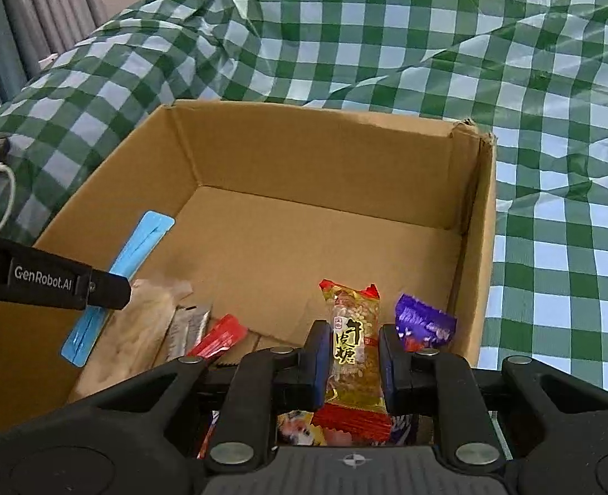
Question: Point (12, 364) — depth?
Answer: 239 millimetres.

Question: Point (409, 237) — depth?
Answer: 338 millimetres.

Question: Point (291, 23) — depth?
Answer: 535 millimetres.

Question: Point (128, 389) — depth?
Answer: 79 millimetres.

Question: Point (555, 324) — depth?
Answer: 286 millimetres.

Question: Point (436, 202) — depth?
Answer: 317 millimetres.

